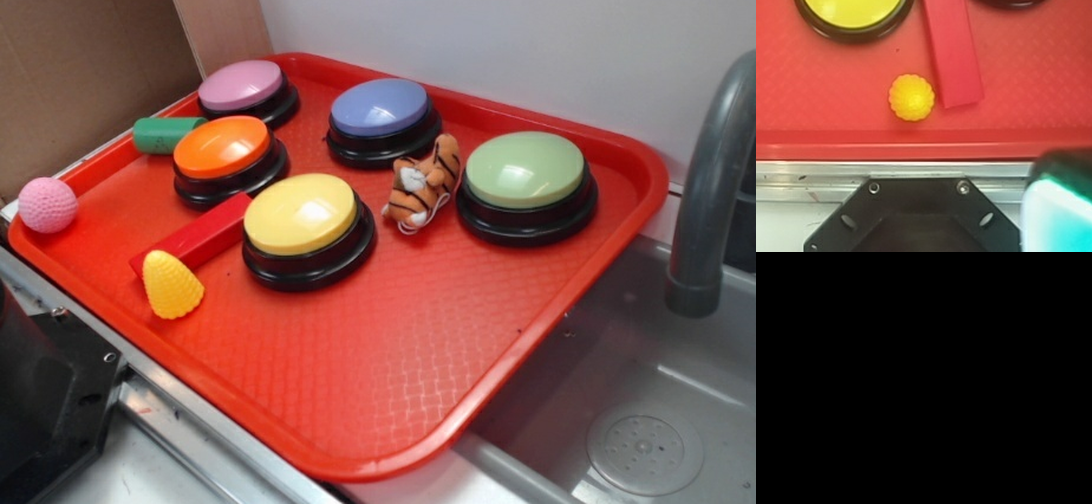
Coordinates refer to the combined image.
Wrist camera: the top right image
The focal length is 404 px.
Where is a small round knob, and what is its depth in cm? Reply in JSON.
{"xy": [912, 99], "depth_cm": 26.6}
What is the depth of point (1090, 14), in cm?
29.5
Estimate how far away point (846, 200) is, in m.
0.267
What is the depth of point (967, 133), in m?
0.285
